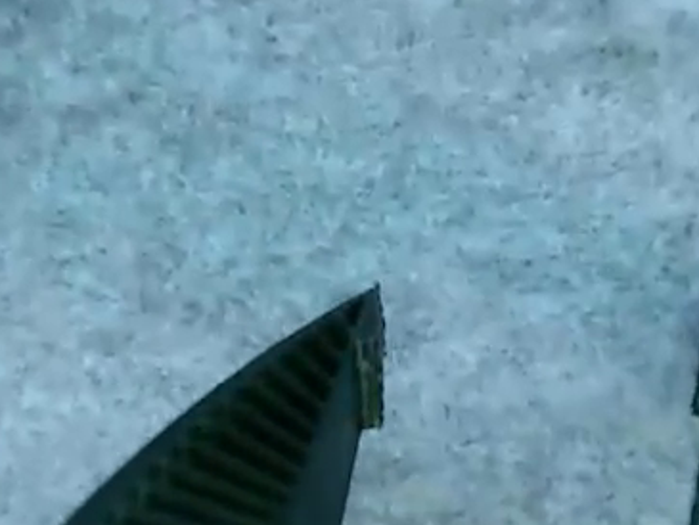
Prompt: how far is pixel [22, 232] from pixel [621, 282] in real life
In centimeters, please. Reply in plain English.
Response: Best guess: 8.4 cm.

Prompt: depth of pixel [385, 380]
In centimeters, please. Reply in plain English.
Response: Its depth is about 12.8 cm.

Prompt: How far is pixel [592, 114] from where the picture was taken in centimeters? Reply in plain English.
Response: Its depth is about 10.8 cm.

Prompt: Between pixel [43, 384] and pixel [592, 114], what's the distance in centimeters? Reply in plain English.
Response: Estimated: 8.9 cm.

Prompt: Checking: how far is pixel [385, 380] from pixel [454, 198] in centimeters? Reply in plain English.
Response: Around 3.0 cm.

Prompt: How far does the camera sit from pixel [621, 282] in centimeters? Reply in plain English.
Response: It's 11.7 cm away.

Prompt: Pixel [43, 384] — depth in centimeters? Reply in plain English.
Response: Looks like 13.6 cm.

